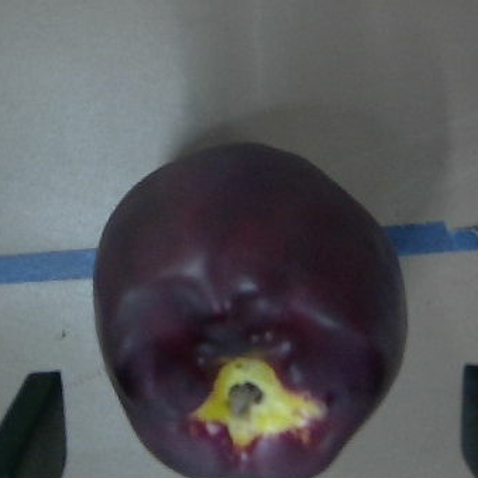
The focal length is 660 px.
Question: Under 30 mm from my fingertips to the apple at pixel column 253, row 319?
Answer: nope

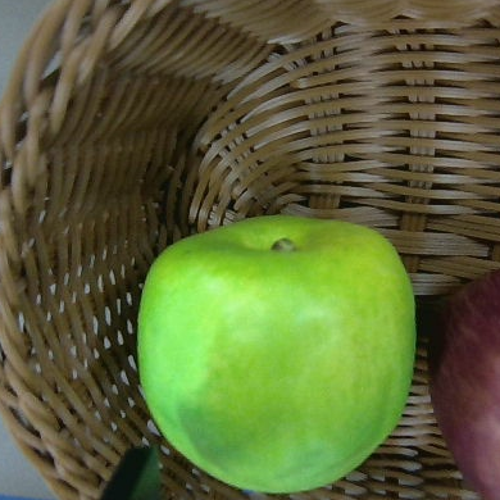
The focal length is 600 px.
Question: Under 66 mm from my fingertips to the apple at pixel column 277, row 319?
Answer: yep

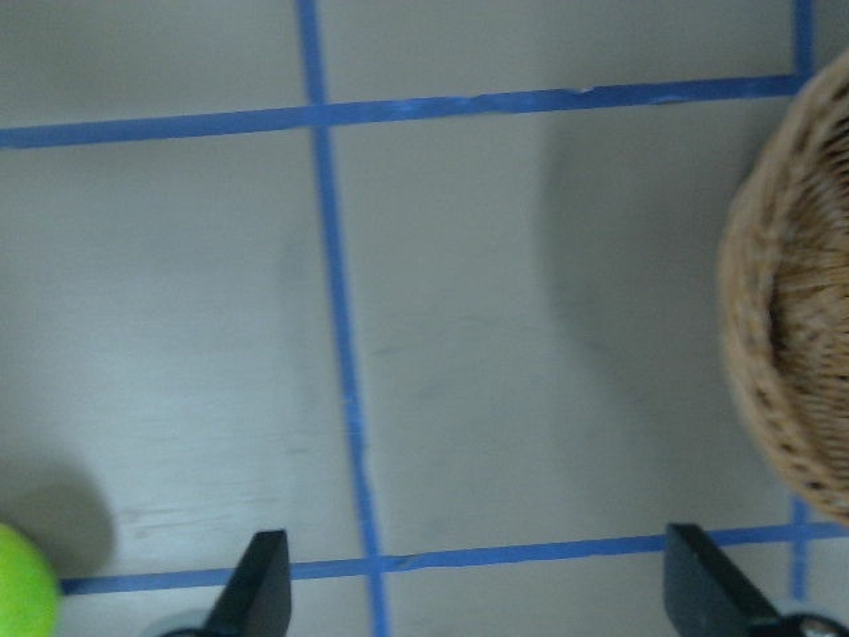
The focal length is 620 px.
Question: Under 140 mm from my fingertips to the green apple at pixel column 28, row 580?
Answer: nope

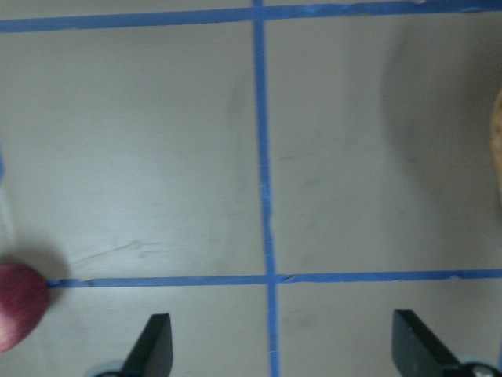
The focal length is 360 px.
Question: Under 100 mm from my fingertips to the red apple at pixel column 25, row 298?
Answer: nope

